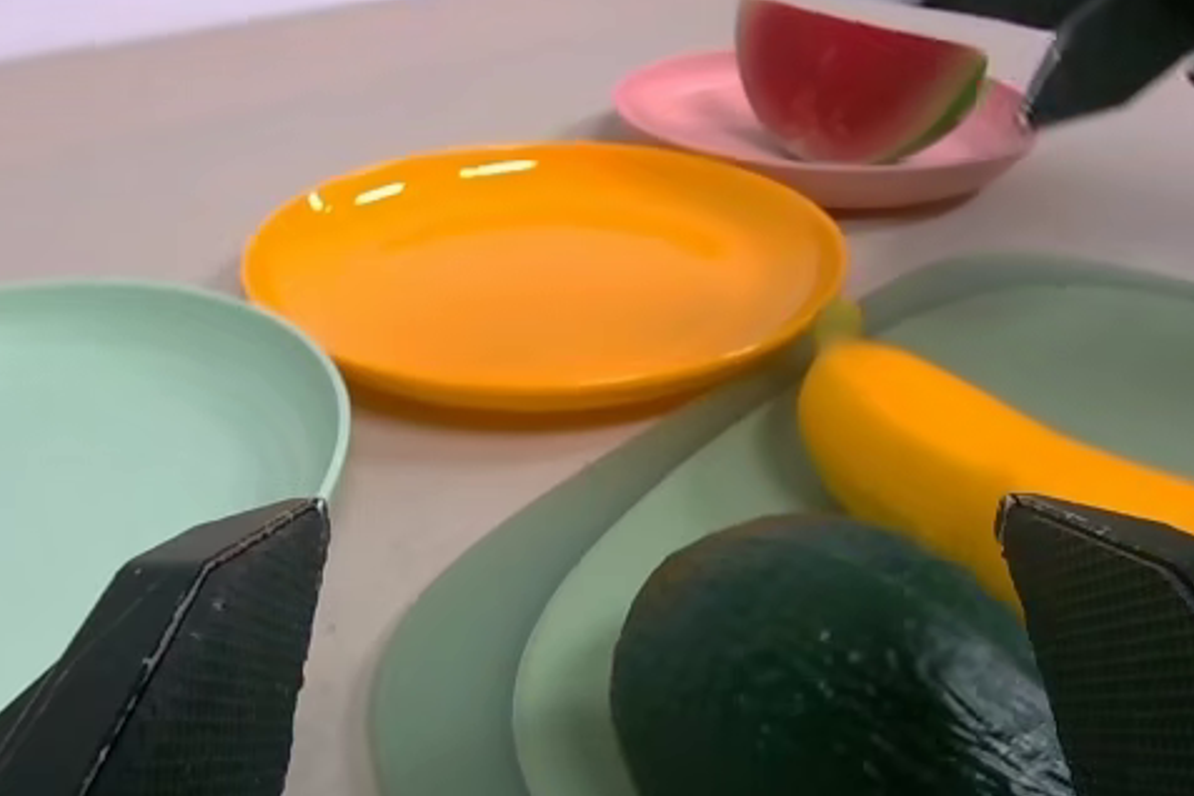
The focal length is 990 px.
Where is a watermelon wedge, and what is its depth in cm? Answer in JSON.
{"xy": [854, 81], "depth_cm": 36.6}
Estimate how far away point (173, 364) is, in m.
0.27
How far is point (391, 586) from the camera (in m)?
0.20
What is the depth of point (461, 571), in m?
0.20
